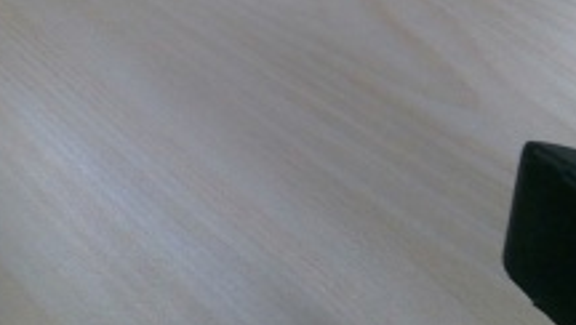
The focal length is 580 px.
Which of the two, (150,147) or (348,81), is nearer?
(150,147)

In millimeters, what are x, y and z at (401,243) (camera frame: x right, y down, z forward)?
(29, 21, 164)

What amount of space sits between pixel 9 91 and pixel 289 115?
0.09m

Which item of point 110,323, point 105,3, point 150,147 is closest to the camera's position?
point 110,323

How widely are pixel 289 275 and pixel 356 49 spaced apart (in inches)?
3.15

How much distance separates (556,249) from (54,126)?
0.13 meters

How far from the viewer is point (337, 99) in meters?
0.18

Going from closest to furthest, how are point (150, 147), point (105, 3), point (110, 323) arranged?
point (110, 323)
point (150, 147)
point (105, 3)

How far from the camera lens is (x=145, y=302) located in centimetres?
14.4

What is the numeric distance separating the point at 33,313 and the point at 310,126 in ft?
0.30

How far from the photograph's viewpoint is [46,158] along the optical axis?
15.7 centimetres

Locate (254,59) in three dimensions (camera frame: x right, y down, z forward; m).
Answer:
(-0.011, -0.033, 0.185)

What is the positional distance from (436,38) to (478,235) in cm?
6.9

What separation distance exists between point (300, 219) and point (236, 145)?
1.11 inches

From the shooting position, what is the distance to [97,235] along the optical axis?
150 mm

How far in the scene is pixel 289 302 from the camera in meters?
0.15

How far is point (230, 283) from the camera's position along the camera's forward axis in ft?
0.49

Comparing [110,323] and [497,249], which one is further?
[497,249]

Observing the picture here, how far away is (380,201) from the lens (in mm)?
169

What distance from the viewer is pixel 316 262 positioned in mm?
157

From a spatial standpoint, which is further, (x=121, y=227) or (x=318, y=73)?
(x=318, y=73)

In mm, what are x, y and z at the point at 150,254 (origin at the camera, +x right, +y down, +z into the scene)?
(-36, 24, 150)

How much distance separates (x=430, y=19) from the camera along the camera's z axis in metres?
0.20
